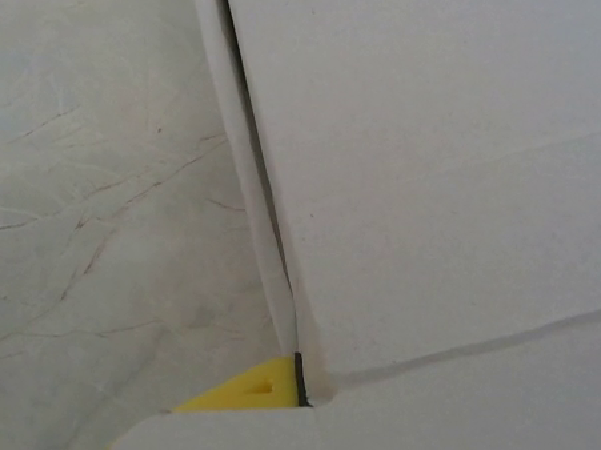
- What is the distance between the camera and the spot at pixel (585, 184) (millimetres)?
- Around 90 millimetres.
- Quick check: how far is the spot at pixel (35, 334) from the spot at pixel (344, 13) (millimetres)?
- roughly 107 millimetres
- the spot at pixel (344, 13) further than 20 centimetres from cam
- No
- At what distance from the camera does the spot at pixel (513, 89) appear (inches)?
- Its depth is about 3.9 inches.
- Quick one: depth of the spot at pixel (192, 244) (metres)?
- 0.135 metres.
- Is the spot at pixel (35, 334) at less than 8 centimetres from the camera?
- No
